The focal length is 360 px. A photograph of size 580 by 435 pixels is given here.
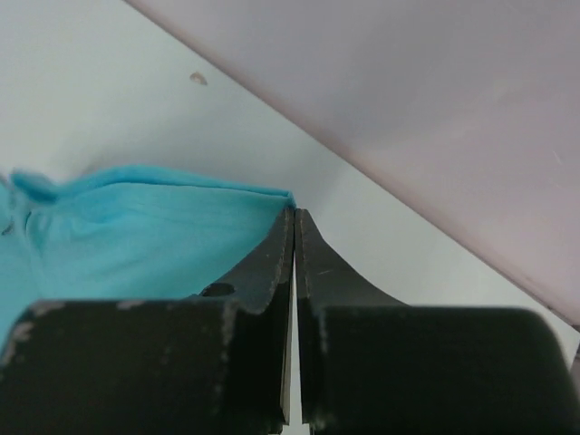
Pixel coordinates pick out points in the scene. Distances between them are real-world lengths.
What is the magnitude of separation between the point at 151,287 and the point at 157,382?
25.3cm

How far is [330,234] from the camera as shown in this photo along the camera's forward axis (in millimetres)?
278

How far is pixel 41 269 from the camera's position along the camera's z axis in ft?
0.851

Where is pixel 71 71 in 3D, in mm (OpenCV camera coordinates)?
(-163, -109, 257)

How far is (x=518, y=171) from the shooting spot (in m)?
0.217

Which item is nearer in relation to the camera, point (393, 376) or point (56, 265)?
point (393, 376)

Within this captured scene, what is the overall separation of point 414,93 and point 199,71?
16.5 centimetres

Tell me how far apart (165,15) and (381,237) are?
0.234 metres

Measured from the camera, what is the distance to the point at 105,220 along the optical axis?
268 millimetres

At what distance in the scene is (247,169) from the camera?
0.900 feet

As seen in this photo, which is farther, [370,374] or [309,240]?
[309,240]

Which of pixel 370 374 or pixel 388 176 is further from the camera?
pixel 388 176

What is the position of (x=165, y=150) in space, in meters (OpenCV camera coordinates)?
(-0.096, -0.051, 0.262)

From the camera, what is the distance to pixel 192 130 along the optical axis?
0.271 meters

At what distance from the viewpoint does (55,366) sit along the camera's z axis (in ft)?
0.115

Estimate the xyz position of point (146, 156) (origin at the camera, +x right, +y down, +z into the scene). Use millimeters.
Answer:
(-108, -46, 257)

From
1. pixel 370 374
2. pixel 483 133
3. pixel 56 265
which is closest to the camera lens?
pixel 370 374

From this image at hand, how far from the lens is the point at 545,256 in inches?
10.65

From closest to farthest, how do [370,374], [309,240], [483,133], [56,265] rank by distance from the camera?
[370,374] < [309,240] < [483,133] < [56,265]

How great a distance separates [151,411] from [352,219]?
260 millimetres

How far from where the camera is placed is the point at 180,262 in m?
0.272

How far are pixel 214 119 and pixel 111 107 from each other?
7.5 cm

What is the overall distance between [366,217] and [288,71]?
128mm
